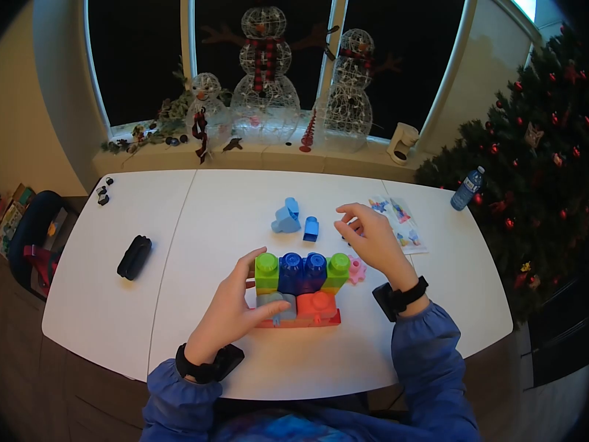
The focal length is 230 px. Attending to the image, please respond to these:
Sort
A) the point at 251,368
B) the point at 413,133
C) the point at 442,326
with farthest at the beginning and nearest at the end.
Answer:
the point at 413,133 → the point at 251,368 → the point at 442,326

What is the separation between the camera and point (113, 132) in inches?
49.43

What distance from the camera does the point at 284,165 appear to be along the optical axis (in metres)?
1.341

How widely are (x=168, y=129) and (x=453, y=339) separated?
175.8 cm

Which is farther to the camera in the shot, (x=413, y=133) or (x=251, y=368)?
(x=413, y=133)

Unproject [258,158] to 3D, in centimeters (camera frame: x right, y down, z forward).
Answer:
(-21.3, -37.5, 130.2)

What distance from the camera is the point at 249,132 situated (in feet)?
4.251

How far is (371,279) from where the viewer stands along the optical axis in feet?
1.560

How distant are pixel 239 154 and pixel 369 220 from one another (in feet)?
3.718

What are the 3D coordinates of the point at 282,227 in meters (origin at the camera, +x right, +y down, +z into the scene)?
(-0.027, 0.015, 0.513)

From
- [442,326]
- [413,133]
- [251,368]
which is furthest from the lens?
[413,133]

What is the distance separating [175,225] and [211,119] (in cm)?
96.3

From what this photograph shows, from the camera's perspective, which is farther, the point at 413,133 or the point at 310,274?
the point at 413,133

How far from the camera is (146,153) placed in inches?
45.75

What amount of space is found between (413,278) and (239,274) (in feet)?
0.829

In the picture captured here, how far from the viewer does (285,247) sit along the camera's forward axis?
520 millimetres

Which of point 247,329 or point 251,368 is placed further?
point 251,368

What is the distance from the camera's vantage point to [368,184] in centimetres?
65.8

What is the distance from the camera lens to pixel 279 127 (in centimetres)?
128.3

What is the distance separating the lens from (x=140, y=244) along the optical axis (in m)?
0.431

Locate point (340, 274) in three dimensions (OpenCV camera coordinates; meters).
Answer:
(0.062, 0.073, 0.298)

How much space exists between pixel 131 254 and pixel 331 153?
123.5cm

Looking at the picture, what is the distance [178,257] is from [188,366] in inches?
11.11
